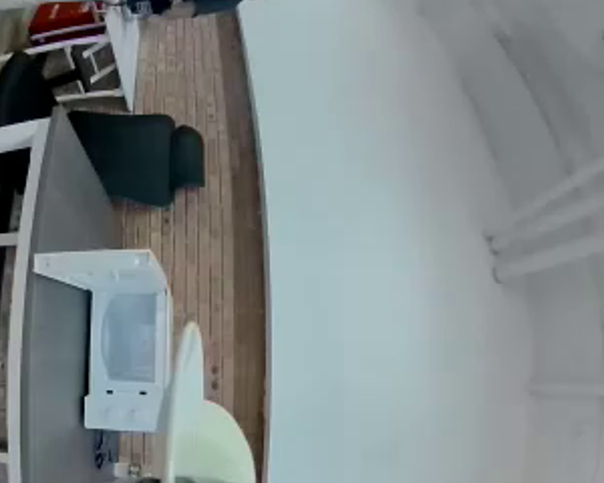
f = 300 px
(1) Can you tell how far pixel (97,439) is from the camera?
Solution: 69 centimetres
(2) Can you tell me whether pixel (17,284) or pixel (305,149) is closer to the camera?
Solution: pixel (17,284)
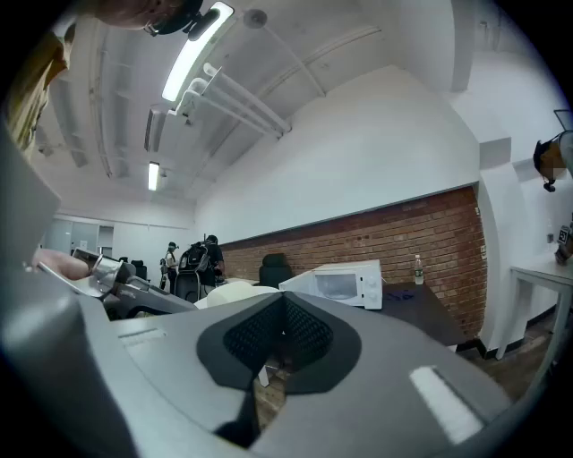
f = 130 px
(3) Can you tell how far pixel (222,182) is from the camera?
Solution: 289 centimetres
(4) Can you tell me whether the microwave at (345,282) or pixel (346,143) is closer to the camera?
Solution: the microwave at (345,282)
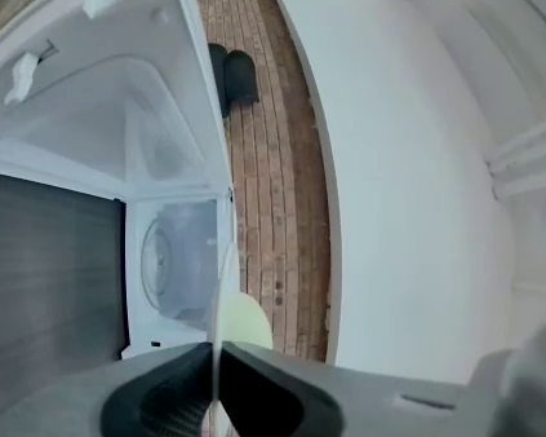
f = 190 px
(5) Can you tell how far pixel (356,352) is from the camera?
Solution: 73 centimetres
(6) Can you tell me whether pixel (358,241) or pixel (154,120) is closer to the camera?
Solution: pixel (154,120)
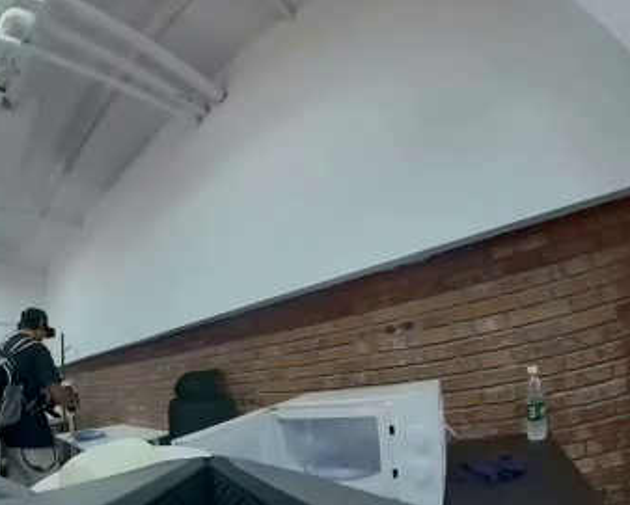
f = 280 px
(7) Can you tell how far the microwave at (355,438) is from the camera?
Solution: 65 centimetres
(8) Can you tell me whether pixel (394,312) or pixel (58,138) is closer to the camera?
Solution: pixel (394,312)
